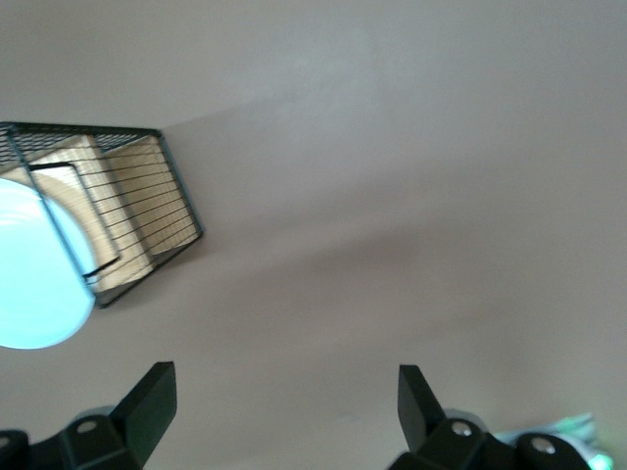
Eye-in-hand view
Would the gripper have to move left or right to meet the pale-blue plate at x=30, y=284?
Looks like left.

How far does the pale-blue plate at x=30, y=284 lie from the point of view of this shot?
Around 15.5 in.

